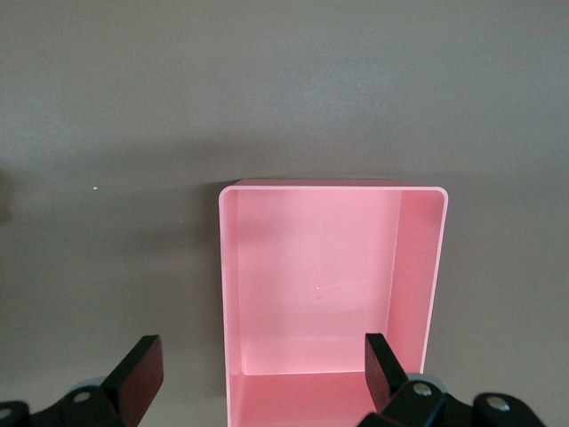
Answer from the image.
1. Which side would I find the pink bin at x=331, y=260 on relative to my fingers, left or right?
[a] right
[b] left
a
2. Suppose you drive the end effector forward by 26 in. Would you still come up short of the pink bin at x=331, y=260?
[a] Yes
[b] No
b
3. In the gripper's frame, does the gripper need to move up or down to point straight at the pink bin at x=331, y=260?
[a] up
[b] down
b
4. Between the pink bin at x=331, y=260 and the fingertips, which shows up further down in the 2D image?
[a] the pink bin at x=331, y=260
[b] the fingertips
b
